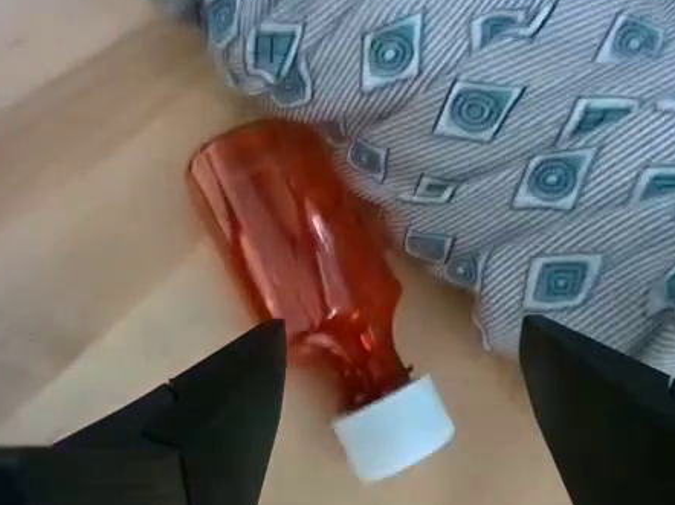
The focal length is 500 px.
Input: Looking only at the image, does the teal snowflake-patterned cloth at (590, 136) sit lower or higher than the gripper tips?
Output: Higher.
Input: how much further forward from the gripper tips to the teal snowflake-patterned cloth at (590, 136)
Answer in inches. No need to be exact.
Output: 1
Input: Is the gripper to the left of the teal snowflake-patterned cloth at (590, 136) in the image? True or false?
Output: True.
